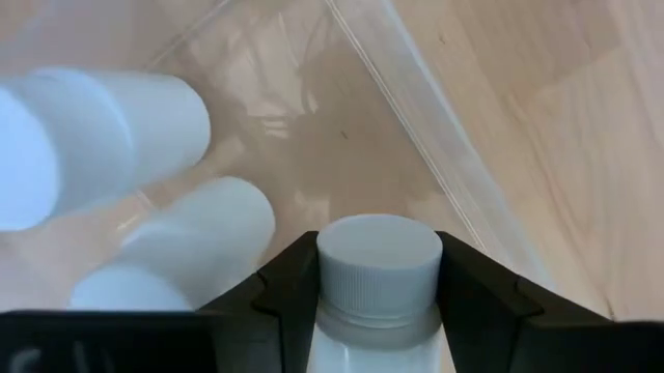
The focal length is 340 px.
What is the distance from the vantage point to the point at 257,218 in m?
0.135

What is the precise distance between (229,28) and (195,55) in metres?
0.018

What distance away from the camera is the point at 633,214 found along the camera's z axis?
14.7 centimetres

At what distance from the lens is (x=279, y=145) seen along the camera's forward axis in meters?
0.146

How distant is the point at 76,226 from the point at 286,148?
0.113m

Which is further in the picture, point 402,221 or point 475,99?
point 475,99

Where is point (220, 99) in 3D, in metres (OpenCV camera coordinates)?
(-0.048, -0.038, 0.141)

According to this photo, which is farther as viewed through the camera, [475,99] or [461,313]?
[475,99]

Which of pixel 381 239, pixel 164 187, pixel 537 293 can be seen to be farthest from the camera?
pixel 164 187

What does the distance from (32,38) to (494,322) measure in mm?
194

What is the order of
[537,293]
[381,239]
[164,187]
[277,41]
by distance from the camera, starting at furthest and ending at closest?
[164,187], [277,41], [381,239], [537,293]

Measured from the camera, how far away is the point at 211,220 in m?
0.109

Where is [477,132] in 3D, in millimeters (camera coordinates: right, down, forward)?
(60, -24, 140)

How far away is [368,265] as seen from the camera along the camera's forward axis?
81 millimetres

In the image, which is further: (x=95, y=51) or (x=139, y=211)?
(x=139, y=211)

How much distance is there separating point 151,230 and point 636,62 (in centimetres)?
18.3

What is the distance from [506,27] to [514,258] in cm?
10.0

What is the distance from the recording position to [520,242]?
0.504ft

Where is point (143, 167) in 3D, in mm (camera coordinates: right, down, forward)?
(-57, -7, 99)

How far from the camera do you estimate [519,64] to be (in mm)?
131

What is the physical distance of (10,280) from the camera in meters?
0.174

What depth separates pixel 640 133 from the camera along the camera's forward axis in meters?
0.137

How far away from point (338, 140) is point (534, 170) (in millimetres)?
85
